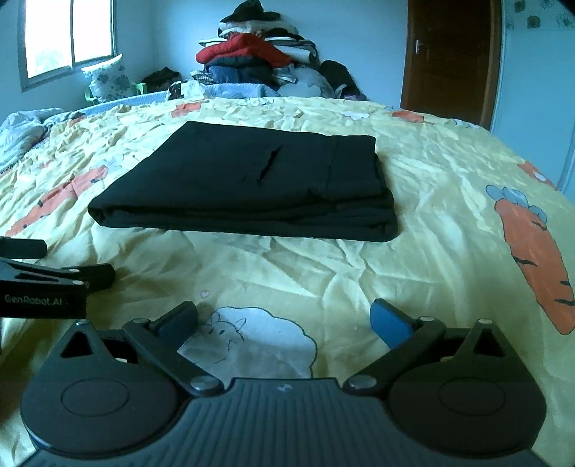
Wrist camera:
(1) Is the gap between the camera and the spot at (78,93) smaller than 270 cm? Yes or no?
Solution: Yes
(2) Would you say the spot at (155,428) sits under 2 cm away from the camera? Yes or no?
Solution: No
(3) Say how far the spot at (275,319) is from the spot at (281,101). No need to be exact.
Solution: About 64 cm, straight-line.
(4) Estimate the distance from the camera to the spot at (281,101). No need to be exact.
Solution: Approximately 64 cm.
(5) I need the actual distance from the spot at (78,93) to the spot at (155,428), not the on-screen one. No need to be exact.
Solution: It's about 266 cm.
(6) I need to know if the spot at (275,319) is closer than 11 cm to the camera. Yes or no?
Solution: No
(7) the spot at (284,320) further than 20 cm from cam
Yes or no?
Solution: No
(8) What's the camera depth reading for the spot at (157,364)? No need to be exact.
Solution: Looks like 6 cm.
